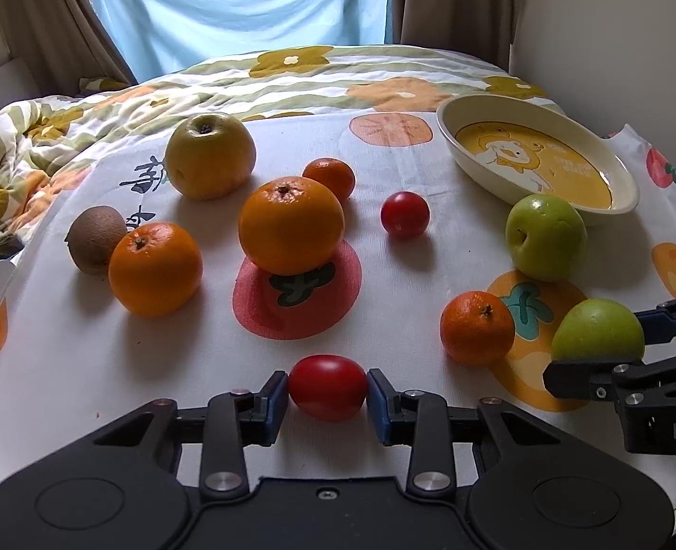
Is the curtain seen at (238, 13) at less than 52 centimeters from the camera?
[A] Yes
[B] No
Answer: B
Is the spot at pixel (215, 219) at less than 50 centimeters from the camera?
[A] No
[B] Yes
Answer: B
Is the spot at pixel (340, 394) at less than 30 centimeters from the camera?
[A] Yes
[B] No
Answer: A
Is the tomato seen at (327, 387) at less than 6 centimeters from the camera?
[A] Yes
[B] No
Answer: B
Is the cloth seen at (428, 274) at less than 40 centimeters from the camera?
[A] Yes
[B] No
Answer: A
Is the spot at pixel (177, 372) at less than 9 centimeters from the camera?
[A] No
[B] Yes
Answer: A
